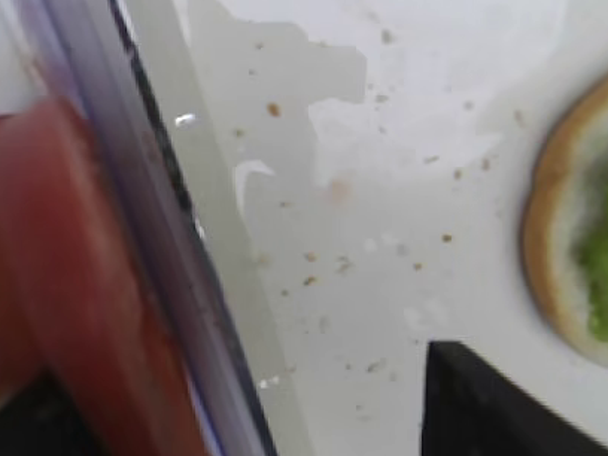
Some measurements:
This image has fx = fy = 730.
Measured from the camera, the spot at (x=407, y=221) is 0.177 m away.
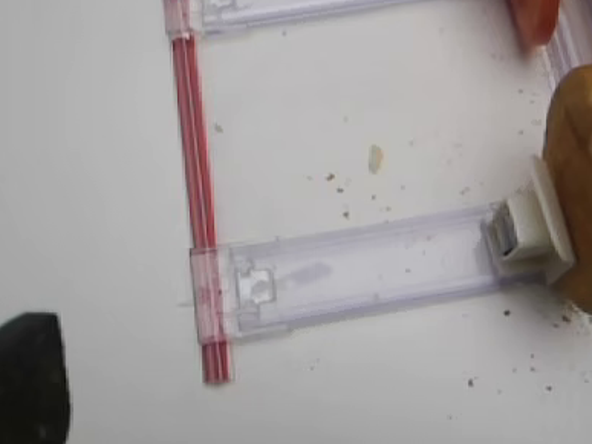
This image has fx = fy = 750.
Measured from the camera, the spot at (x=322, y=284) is 0.309 m away.
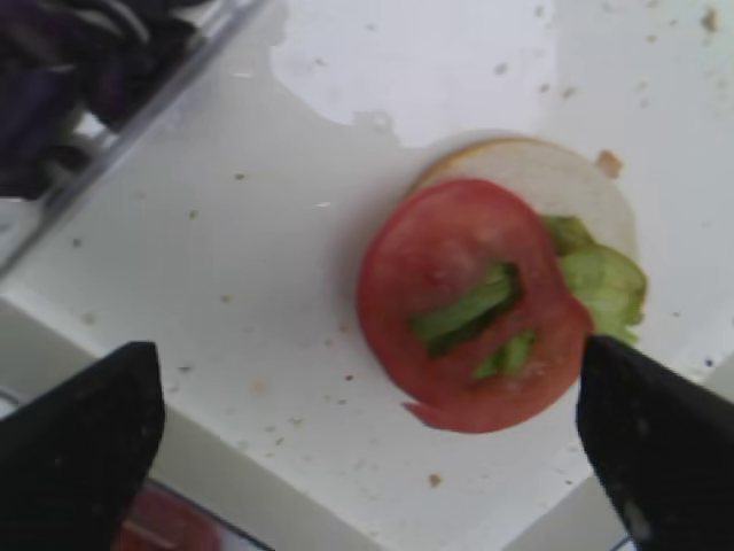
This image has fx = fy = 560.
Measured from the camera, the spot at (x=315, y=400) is 0.200 m away.
